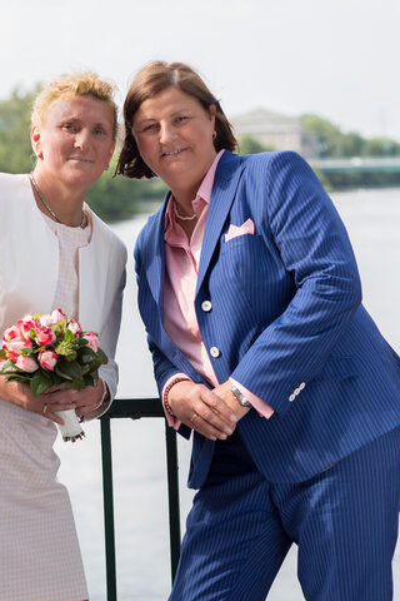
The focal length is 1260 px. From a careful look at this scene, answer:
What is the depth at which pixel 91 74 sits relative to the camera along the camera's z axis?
2783 mm

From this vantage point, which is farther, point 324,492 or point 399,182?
point 399,182

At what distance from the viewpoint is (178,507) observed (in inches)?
115

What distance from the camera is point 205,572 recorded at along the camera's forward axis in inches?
106

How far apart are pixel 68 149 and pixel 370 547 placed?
106 centimetres

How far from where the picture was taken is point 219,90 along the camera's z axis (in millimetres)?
2892

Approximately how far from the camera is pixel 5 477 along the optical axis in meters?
2.62

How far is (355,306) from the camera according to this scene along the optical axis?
262 centimetres

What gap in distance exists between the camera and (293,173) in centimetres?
267

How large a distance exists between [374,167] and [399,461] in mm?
60191

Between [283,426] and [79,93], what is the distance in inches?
32.9

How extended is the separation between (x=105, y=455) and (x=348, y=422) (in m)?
0.59

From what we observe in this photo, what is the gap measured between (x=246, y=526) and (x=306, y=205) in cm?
69

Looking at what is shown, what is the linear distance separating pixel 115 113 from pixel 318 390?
760mm

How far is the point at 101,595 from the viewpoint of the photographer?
11.0 m

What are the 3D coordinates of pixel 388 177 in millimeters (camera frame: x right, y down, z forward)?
(10156, -6631, 69324)

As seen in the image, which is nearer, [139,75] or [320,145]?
[139,75]

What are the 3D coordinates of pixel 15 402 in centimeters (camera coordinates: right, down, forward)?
(-38, 21, 257)

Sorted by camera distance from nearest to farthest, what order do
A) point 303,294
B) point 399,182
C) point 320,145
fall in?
point 303,294 → point 320,145 → point 399,182

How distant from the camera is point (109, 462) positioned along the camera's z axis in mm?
2892

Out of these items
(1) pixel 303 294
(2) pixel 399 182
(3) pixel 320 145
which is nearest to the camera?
(1) pixel 303 294

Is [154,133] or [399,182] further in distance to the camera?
[399,182]

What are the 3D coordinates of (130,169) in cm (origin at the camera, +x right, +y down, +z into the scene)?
(-16, -30, 293)
